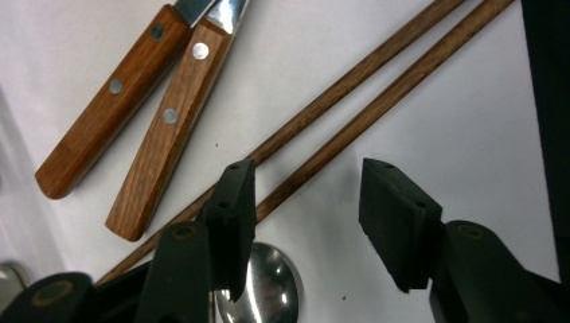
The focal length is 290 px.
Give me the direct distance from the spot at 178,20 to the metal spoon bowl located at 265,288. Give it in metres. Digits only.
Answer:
0.114
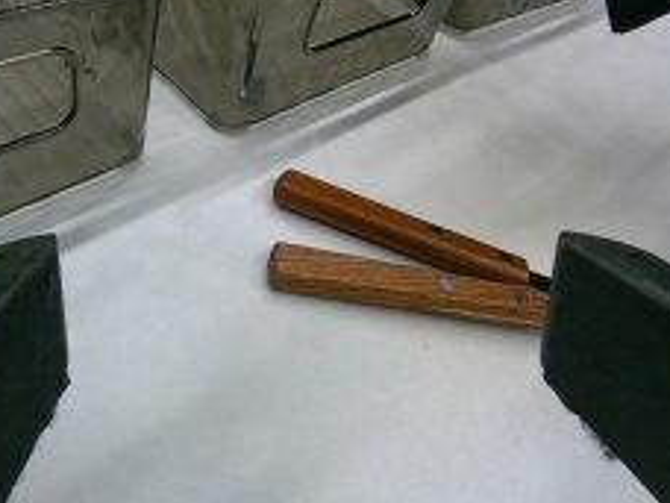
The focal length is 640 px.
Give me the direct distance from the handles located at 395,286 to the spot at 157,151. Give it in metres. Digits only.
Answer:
0.107
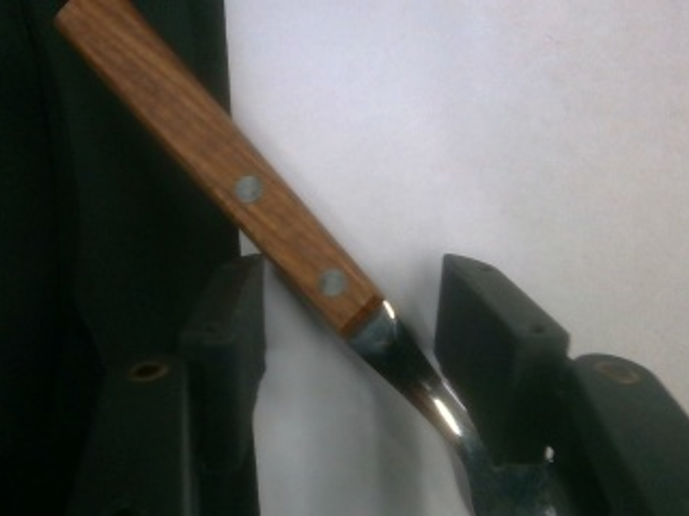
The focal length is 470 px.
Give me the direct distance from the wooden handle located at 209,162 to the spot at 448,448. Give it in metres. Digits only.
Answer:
0.079
